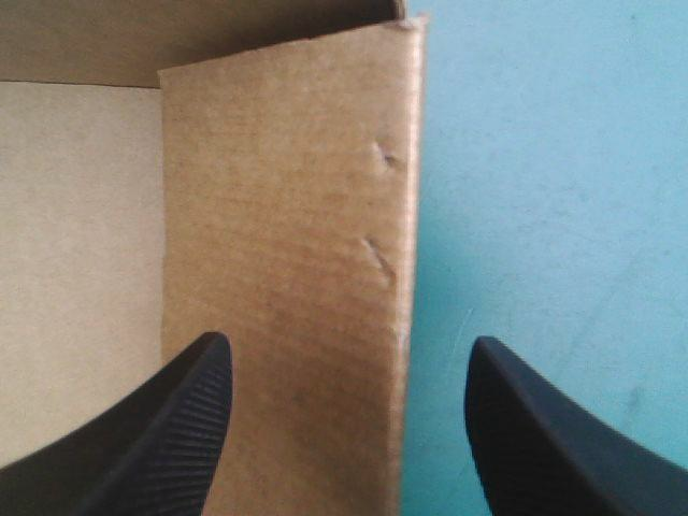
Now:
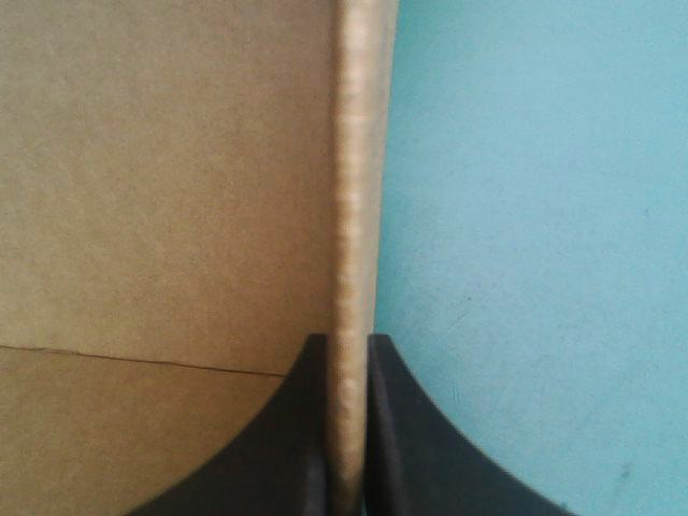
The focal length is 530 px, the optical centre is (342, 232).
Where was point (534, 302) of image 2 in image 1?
[478, 205]
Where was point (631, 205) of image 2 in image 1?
[604, 15]
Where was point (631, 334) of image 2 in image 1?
[624, 218]
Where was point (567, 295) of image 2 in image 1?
[523, 182]
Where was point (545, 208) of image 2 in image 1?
[472, 53]
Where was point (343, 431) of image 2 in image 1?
moved
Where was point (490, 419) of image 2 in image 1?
[444, 379]
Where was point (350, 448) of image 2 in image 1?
moved
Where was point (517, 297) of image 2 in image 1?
[452, 203]
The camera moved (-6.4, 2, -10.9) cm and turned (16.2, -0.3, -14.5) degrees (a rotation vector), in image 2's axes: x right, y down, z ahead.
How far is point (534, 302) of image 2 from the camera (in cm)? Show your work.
Same point in image 1: (478, 205)
Lens distortion: small
Corrected for the turn = (478, 205) rotated by (-16.2, 0.3, 14.5) degrees = (469, 393)
Shift in y = 393 - 302 = 91 px
Pixels from centre = 393 - 232 = 161 px
Depth = (focal length * move down - pixels from centre * move ahead) / shift = (530 * 2 - 161 * (-10.9)) / 91 = (1060 - (-1754.9)) / 91 = 2814.9 / 91 = 30.9 cm
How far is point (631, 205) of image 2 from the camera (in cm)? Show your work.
Same point in image 1: (604, 15)
Lens distortion: small
Corrected for the turn = (604, 15) rotated by (-16.2, 0.3, 14.5) degrees = (619, 241)
Shift in y = 241 - 205 = 36 px
Pixels from centre = 241 - 232 = 9 px
Depth = (focal length * move down - pixels from centre * move ahead) / shift = (530 * 2 - 9 * (-10.9)) / 36 = (1060 - (-98.1)) / 36 = 1158.1 / 36 = 32.2 cm
